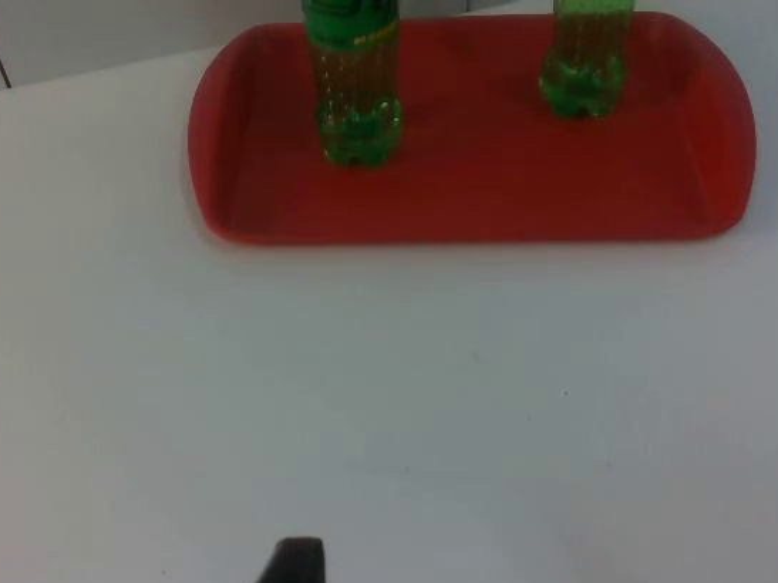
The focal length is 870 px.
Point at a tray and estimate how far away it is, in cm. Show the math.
Location: (485, 184)
Endpoints: (188, 133), (754, 125)
Size in pixels = √((754 - 188)² + (133 - 125)²) = 566 px
Actual size ≈ 38.1 cm
Depth = focal length × actual size / size in pixels = 870 × 38.1 / 566 = 58.6 cm
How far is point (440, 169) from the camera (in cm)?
60.8
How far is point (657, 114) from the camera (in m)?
0.629
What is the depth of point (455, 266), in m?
0.552
